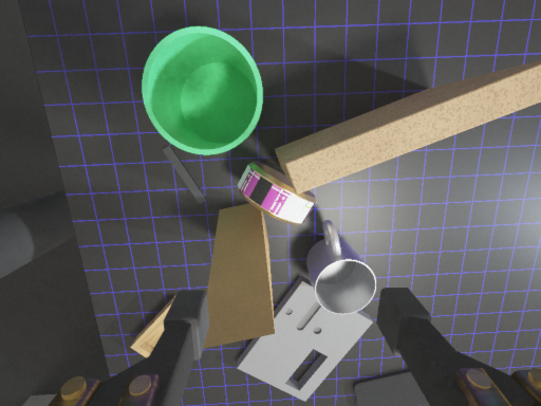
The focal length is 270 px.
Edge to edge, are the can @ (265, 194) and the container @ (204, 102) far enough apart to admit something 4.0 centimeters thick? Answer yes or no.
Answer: No.
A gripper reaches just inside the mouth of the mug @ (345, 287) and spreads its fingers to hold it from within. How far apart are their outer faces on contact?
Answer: 6.8 centimeters.
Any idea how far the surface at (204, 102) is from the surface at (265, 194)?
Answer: 13.5 centimeters.
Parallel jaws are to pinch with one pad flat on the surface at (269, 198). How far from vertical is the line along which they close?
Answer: 14 degrees.
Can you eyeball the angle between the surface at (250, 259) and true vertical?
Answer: 15 degrees.
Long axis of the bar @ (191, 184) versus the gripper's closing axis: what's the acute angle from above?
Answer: 60 degrees.
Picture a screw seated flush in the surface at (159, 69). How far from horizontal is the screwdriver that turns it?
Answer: 0 degrees.
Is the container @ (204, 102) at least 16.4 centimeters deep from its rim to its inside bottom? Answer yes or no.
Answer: No.
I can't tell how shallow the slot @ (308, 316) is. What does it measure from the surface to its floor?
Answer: 0.5 centimeters.
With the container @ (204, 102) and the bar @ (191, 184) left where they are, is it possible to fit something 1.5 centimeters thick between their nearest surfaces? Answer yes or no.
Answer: Yes.
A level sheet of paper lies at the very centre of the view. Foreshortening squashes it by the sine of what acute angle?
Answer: 75 degrees.
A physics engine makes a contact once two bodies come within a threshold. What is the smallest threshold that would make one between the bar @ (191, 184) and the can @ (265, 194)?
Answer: 5.6 centimeters.
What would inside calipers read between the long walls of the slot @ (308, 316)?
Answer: 1.2 centimeters.
